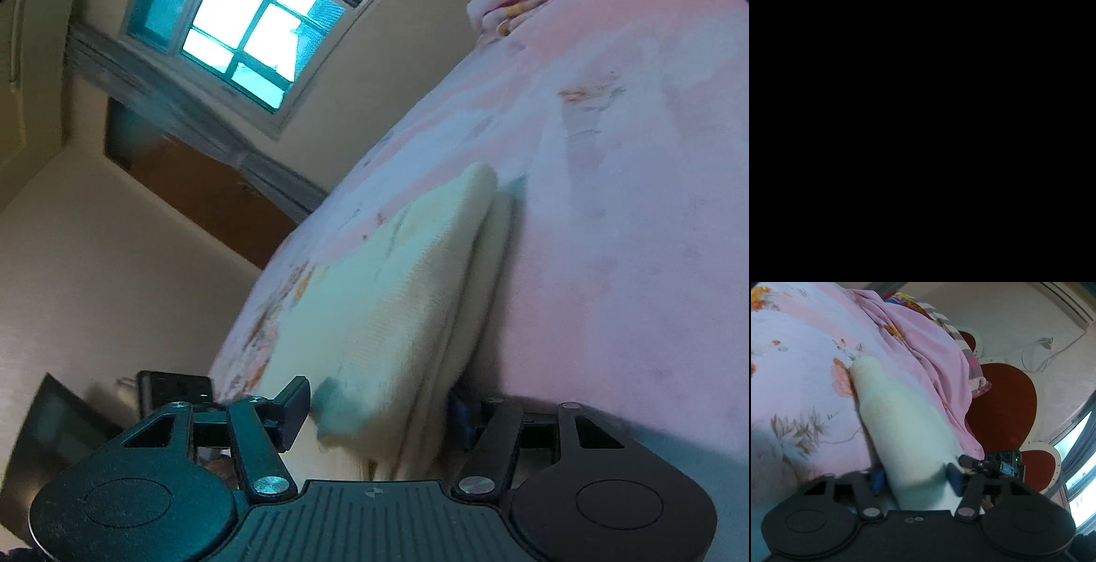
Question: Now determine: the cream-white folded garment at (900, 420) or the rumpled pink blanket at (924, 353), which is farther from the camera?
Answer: the rumpled pink blanket

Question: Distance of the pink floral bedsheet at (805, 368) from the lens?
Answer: about 95 mm

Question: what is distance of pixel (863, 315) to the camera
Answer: about 403 mm

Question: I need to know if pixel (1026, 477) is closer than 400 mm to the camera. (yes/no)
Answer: no

